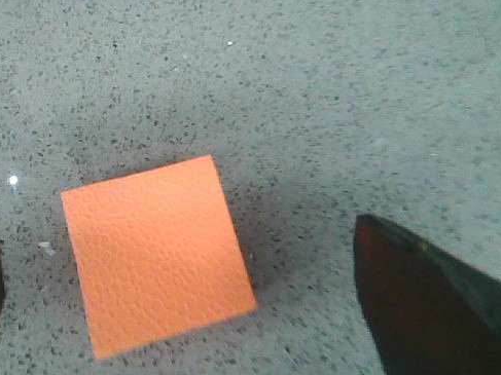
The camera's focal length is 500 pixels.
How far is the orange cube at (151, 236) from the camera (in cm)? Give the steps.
True span: about 5.9 cm
Opposite edges: (135, 174), (176, 333)
Span in pixels = sqrt((176 - 135)^2 + (333 - 174)^2) = 164 px
Distance from the camera = focal length * true span / span in pixels = 500 * 5.9 / 164 = 18.0 cm
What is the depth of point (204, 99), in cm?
27.3
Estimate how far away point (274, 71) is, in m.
0.281
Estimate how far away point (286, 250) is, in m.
0.248
